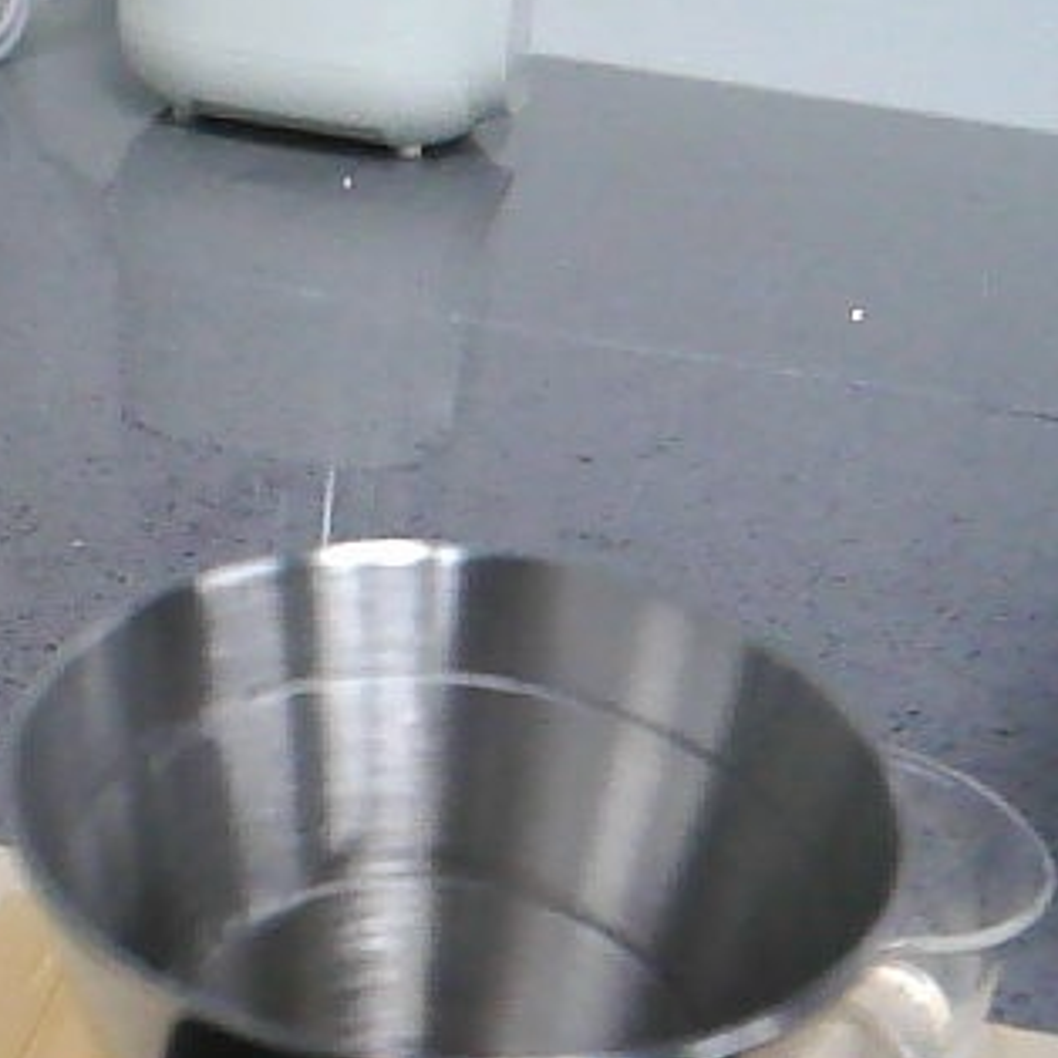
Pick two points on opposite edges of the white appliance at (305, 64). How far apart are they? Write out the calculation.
Actual span ≈ 20.4 cm
Opposite edges: (126, 64), (520, 64)
Span in pixels = 520 - 126 = 394 px
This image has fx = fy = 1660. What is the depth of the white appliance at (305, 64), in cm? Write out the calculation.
Distance = focal length * actual span / span in pixels = 1660 * 20.4 / 394 = 85.9 cm
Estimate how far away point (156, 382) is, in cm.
56.5
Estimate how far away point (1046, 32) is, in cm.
111.4
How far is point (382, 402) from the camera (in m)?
0.58
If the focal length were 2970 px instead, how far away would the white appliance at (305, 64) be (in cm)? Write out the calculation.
Distance = focal length * actual span / span in pixels = 2970 * 20.4 / 394 = 153.8 cm
